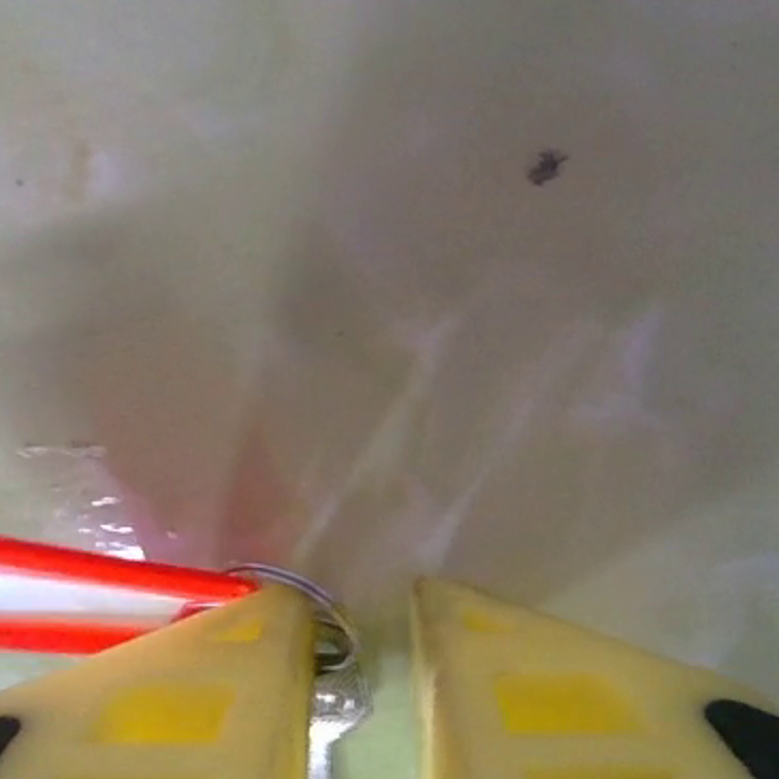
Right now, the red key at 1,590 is 4 centimetres from the gripper tips.
